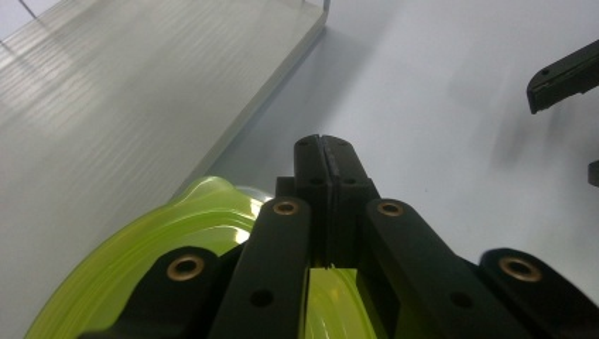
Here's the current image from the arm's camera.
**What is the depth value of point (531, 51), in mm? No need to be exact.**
Roughly 229 mm

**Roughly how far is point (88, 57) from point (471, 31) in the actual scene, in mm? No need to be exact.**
Roughly 268 mm

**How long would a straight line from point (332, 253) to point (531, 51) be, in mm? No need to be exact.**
Roughly 246 mm

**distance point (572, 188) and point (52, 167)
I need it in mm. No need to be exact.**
Roughly 289 mm

